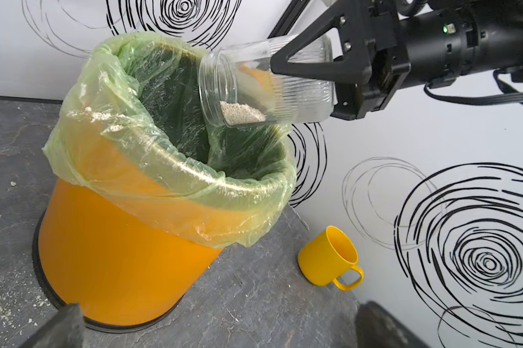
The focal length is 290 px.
### In this picture, the jar at (262,86) is left of the gripper or right?
1. right
2. left
1.

### My camera shows the jar at (262,86); should I move up or down in this frame to point straight at it?
1. up
2. down
1.

### How much farther forward along the gripper's axis is the liner at (166,172) than the fingertips?
1. 0.225m
2. 0.125m
3. 0.722m
4. 0.403m
2.

### Hey, is the hand aimed at the liner at (166,172) to within about 0.03m?
1. No
2. Yes
1.

